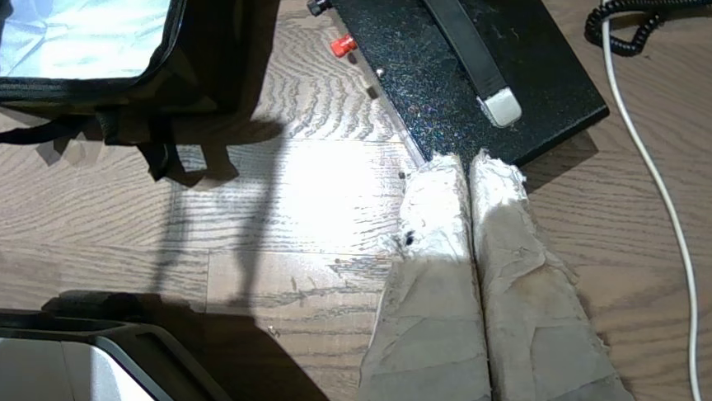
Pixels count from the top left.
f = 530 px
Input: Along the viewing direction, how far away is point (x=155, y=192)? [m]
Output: 0.650 meters, roughly.
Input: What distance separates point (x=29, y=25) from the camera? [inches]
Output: The depth is 26.7 inches.
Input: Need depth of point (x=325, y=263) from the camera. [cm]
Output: It's 62.0 centimeters away.
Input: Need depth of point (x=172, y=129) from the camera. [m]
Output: 0.644 meters from the camera.
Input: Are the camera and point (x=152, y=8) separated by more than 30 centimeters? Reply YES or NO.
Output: YES.
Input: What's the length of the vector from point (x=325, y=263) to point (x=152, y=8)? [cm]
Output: 36.7 centimeters or so.
